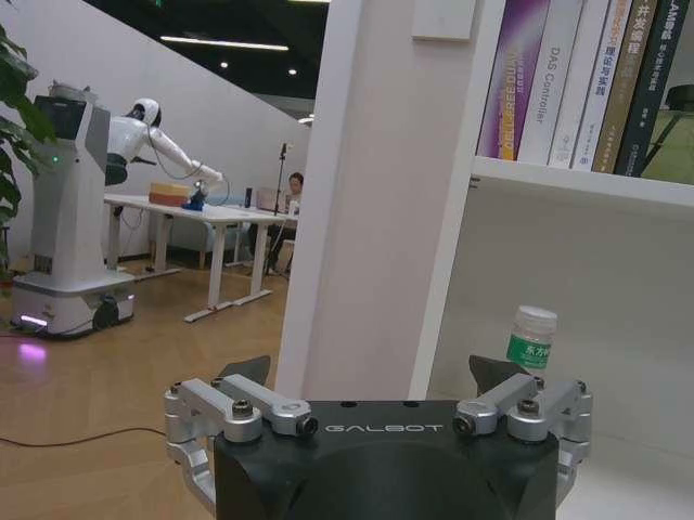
what depth is the spot at pixel 503,262 at
Measure in metres. A rough figure will do. Number only. 0.64
delta depth the spot at pixel 239,147 vs the spot at pixel 474,29 in metres? A rough figure will do. Number only. 4.97
Give me the range from the camera to the spot at pixel 54,436. Measure in metres. A rough figure will do. Number only. 1.55
What's the distance from my viewpoint to the spot at pixel 112,374 in metres? A rough figure will do. Number only. 2.06
What's the camera depth reading for the spot at pixel 348,387 in metres? A rough figure will do. Number only. 0.74
How far back from the lens is the spot at pixel 400,246 in metres? A rough figure will do. Number only. 0.68
Can you estimate how far the spot at pixel 503,262 is from the spot at pixel 239,147 in metres? A rough figure will do. Number only. 5.43
What's the length of the vector from the spot at pixel 400,246 to the spot at pixel 112,374 in metres? A rough figure will do. Number only. 1.93
